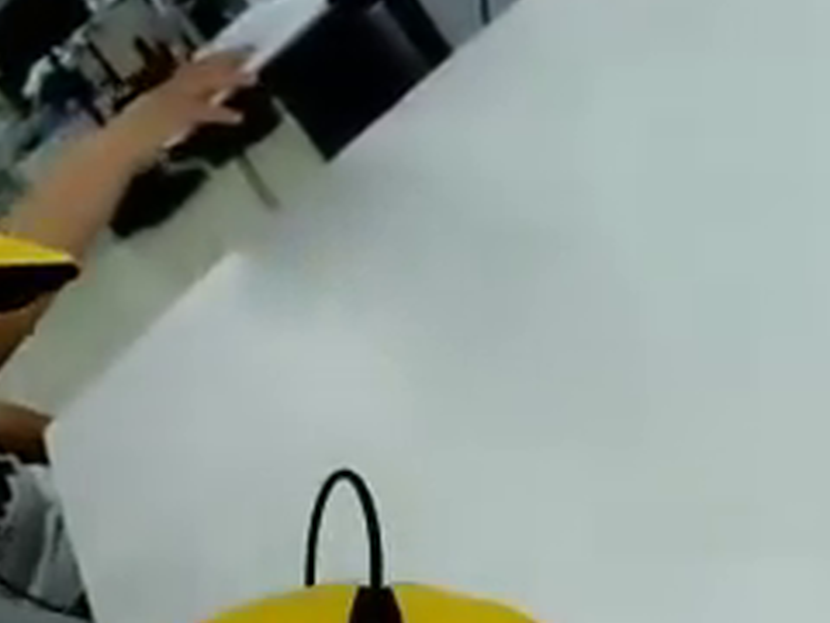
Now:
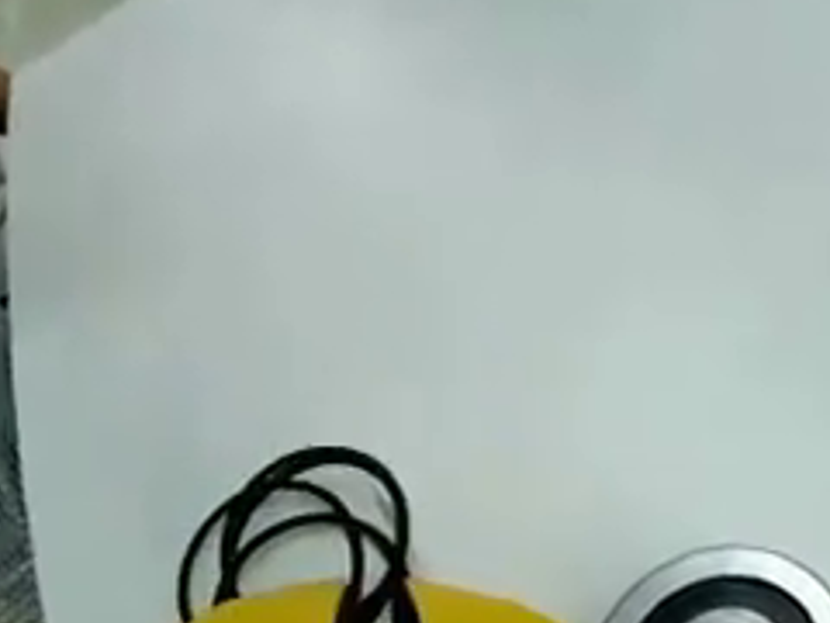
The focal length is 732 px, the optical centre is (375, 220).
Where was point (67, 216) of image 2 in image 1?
[122, 543]
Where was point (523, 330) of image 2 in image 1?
[429, 567]
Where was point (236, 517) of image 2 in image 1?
out of view
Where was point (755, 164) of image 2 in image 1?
[571, 412]
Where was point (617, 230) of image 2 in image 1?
[481, 486]
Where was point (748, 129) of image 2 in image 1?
[567, 385]
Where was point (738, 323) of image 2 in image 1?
[560, 530]
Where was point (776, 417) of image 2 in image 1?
[586, 584]
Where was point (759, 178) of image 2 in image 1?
[572, 422]
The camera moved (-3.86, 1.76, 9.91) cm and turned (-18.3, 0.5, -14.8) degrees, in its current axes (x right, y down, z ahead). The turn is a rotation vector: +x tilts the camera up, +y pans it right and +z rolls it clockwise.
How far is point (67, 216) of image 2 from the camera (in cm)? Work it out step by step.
In image 1: (122, 543)
Lens distortion: too large to triangulate
Estimated depth ≈ 27.2 cm
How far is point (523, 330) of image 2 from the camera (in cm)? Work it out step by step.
In image 1: (429, 567)
Lens distortion: too large to triangulate
Estimated depth ≈ 16.3 cm
